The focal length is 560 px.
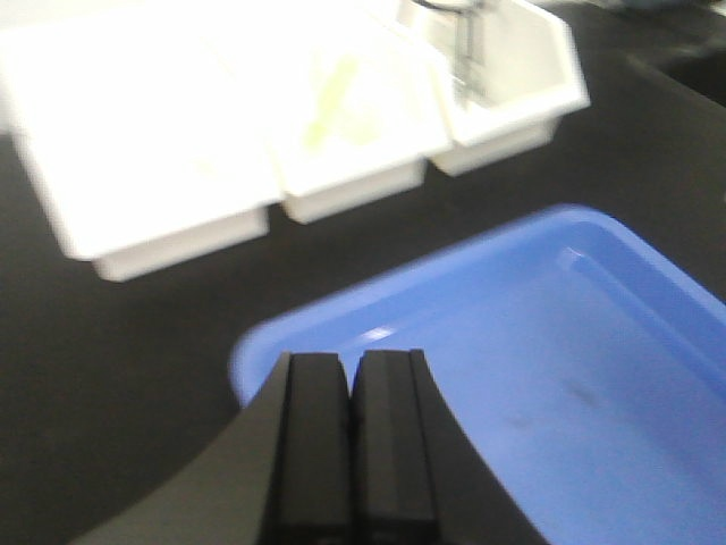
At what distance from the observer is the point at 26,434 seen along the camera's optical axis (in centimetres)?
35.7

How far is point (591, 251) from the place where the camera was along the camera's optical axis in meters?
0.459

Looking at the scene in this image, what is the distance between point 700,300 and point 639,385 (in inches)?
3.04

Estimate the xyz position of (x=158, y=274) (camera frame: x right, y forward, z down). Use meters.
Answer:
(-0.151, 0.449, 0.018)

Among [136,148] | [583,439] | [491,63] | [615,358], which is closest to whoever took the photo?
[583,439]

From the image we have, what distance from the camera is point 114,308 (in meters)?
0.426

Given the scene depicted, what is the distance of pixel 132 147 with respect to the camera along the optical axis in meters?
0.523

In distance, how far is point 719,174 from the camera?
1.800ft

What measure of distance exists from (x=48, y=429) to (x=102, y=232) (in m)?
0.131

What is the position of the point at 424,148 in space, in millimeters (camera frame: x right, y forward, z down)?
(65, 476, -88)

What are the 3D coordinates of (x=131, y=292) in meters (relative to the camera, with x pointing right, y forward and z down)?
(-0.168, 0.436, 0.031)

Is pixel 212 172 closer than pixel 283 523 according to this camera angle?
No

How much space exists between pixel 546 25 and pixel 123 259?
1.409 ft

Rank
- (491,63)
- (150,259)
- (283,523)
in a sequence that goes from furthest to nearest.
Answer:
(491,63) → (150,259) → (283,523)

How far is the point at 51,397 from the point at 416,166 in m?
0.342

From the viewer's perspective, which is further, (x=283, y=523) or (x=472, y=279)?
(x=472, y=279)

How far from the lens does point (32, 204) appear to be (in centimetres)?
50.5

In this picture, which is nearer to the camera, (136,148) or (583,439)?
(583,439)

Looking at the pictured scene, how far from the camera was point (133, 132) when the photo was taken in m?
0.534

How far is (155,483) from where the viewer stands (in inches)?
13.29

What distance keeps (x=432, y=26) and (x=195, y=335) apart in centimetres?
36.0

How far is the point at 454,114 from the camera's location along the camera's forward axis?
1.581ft

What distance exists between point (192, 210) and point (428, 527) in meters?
0.365
